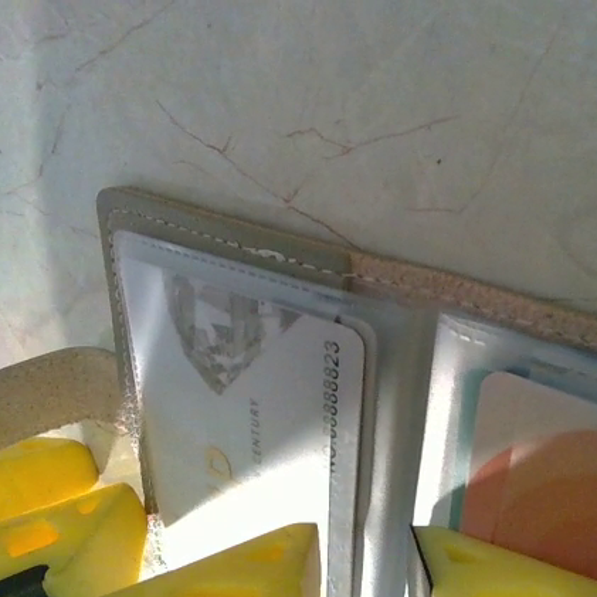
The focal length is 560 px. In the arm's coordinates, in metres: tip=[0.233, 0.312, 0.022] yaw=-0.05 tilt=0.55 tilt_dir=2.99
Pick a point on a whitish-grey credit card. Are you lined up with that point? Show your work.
Whitish-grey credit card: pixel (251, 382)
Spot straight below the gripper: (388, 524)
Gap right in the image ≈ -0.029 m
Gap up in the image ≈ 0.022 m
Image right, in the arm's axes = (cos(yaw), sin(yaw)) = (cos(-0.05), sin(-0.05)) = (0.999, -0.050)
Image up, in the arm's axes = (-sin(yaw), cos(yaw)) = (0.050, 0.999)
Move = gap right · image right + gap up · image up = -0.029 · (0.999, -0.050) + 0.022 · (0.050, 0.999) = (-0.028, 0.023) m
Goal = tip + move = (0.233, 0.312) + (-0.028, 0.023) = (0.205, 0.335) m
Length of the move = √((-0.028)² + 0.023²) = 0.036 m
Lined up (within 0.02 m)? 0.036 ≥ 0.02, so no
